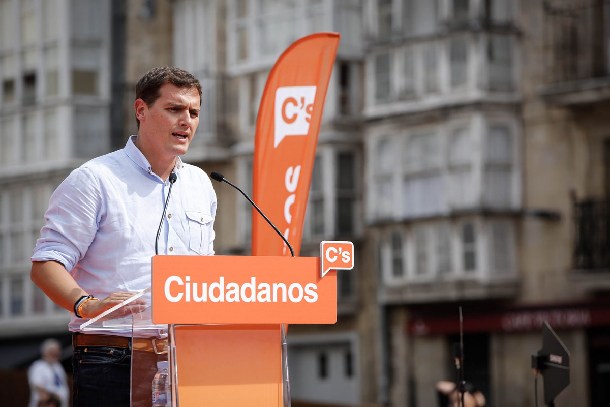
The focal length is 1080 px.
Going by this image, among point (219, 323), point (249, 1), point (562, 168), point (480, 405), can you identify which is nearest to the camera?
point (219, 323)

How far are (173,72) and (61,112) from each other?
23988 millimetres

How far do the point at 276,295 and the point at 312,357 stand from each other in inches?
829

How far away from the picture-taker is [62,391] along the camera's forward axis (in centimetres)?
1648

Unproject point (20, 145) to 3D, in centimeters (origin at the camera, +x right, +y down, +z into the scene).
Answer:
(-743, -152, 2820)

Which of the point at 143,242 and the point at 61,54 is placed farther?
the point at 61,54

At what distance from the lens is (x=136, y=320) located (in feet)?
12.6

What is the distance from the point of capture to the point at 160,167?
4.34 m

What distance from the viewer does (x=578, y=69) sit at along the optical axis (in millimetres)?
21047

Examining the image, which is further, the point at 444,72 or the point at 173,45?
the point at 173,45

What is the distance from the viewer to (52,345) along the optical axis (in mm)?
16922

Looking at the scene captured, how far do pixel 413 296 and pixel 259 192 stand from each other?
14.3 meters

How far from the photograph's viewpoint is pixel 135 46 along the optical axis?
2806 centimetres

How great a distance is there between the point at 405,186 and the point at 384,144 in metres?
1.07

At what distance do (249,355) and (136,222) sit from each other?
72 cm

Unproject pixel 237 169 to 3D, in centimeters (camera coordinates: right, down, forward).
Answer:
(-158, -80, 2528)

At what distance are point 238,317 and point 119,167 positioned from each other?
92cm

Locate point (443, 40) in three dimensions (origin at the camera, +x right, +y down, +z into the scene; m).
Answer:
(2.82, -3.32, 22.05)

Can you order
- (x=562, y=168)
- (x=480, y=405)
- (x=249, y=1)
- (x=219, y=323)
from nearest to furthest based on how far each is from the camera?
(x=219, y=323) < (x=480, y=405) < (x=562, y=168) < (x=249, y=1)

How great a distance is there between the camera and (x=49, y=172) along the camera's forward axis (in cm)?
2733

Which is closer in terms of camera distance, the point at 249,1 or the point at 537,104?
the point at 537,104

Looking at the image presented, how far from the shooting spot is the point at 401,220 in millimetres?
22406

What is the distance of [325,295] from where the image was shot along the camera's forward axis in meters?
3.83
